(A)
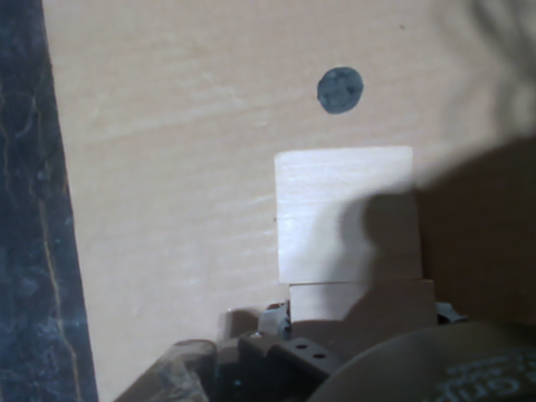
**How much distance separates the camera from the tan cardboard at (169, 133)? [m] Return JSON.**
{"estimate_m": 0.239}

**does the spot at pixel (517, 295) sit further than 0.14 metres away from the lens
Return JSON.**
{"estimate": true}

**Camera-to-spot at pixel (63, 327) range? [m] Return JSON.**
{"estimate_m": 0.234}

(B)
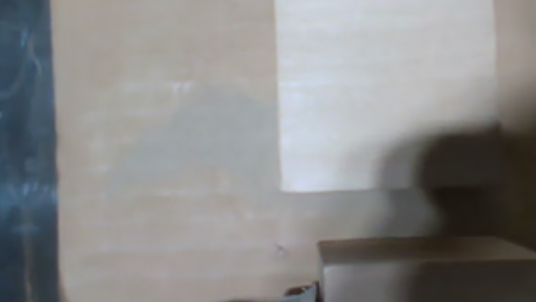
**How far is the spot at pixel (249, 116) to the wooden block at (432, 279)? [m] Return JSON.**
{"estimate_m": 0.085}

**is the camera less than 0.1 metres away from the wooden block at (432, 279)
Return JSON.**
{"estimate": false}

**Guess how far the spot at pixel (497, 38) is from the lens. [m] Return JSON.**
{"estimate_m": 0.231}

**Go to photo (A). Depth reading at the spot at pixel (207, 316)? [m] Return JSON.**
{"estimate_m": 0.228}

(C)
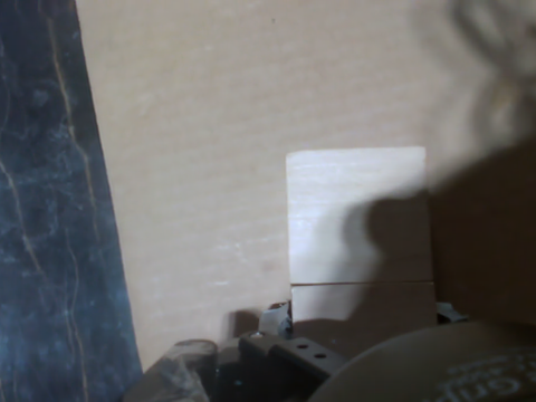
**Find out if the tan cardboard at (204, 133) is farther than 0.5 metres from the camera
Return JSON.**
{"estimate": false}

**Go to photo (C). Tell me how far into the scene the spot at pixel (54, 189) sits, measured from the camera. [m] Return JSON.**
{"estimate_m": 0.245}

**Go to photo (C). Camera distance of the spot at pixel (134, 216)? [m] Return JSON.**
{"estimate_m": 0.237}

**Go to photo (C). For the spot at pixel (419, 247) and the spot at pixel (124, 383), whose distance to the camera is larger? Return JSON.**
{"estimate": "spot at pixel (124, 383)"}

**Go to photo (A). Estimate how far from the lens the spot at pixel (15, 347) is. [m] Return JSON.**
{"estimate_m": 0.235}

